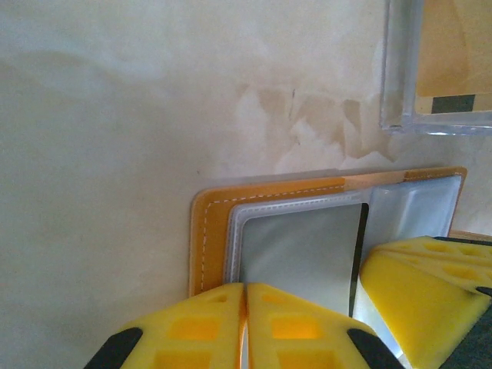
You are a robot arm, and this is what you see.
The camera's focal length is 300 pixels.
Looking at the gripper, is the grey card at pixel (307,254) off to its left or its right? I'd say right.
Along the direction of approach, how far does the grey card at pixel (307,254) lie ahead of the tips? Something like 1.9 centimeters.
